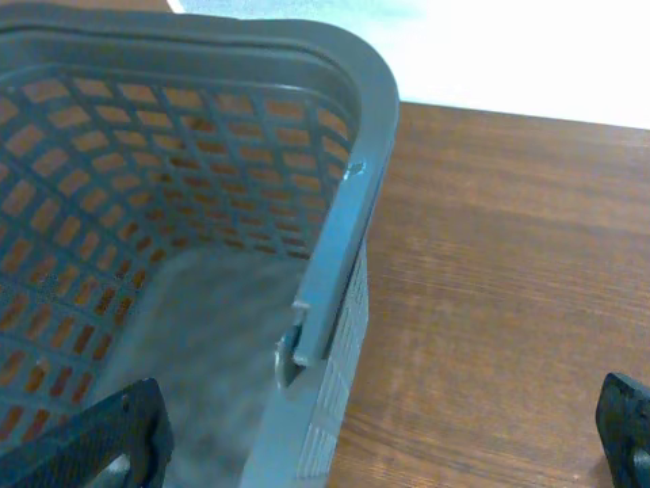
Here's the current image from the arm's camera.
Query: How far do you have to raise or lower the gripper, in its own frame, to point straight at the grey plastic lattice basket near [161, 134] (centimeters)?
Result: 0.4 cm up.
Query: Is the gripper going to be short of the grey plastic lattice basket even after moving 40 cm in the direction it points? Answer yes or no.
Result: No.
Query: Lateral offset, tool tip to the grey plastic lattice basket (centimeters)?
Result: 16.2 cm left.
